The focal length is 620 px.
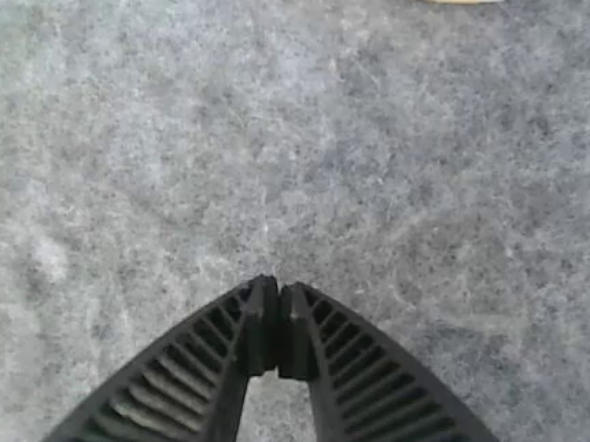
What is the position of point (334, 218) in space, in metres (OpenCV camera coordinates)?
(0.010, -0.001, 0.157)

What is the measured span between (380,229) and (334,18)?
5.5cm

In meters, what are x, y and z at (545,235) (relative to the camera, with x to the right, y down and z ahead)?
(0.061, 0.003, 0.151)

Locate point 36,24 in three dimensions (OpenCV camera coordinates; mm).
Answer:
(-68, -52, 165)

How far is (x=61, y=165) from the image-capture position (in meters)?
0.159

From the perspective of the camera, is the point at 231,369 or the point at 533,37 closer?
the point at 231,369

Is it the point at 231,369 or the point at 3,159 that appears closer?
the point at 231,369

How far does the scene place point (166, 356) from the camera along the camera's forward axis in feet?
0.355

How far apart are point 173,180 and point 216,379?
6.4 cm

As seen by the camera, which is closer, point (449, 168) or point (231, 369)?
point (231, 369)

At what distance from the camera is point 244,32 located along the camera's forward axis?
15.8 cm

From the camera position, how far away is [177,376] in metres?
0.102

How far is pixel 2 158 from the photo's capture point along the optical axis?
0.165m

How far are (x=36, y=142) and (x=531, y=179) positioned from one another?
4.96 inches

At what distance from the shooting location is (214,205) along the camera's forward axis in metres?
0.154

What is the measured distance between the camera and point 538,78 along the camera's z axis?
0.492ft

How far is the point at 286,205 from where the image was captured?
15.7cm

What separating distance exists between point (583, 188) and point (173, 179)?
100 millimetres

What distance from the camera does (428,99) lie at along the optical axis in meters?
0.153

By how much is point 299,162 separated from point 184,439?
82 millimetres

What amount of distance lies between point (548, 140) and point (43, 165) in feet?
0.416
